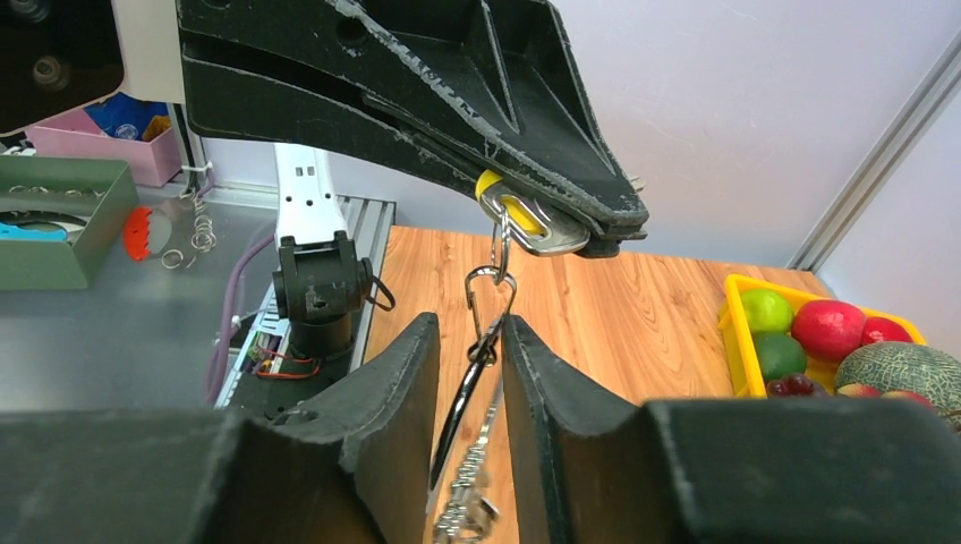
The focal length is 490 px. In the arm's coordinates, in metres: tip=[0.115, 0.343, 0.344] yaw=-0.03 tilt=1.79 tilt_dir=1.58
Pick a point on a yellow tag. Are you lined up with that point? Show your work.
Yellow tag: at (512, 213)
Where the gripper would land if lowered vertically: (456, 328)
Error right in the picture ~ 0.007 m
Error up in the picture ~ -0.008 m, ignoring height (the point only appears above the landing spot because of the viewpoint)
Picture right, in the arm's axes = (cos(yaw), sin(yaw)) = (cos(-0.03), sin(-0.03)) = (1.000, -0.030)
Picture up, in the arm's axes = (-sin(yaw), cos(yaw)) = (0.030, 1.000)
Move = error right * picture right + error up * picture up = 0.007 * (1.000, -0.030) + (-0.008) * (0.030, 1.000) = (0.007, -0.008) m
Goal = tip + move = (0.115, 0.343) + (0.007, -0.008) = (0.122, 0.335) m
Length of the move = sqrt(0.007**2 + (-0.008)**2) = 0.011 m
Lined up (within 0.02 m)? 0.011 < 0.02, so yes
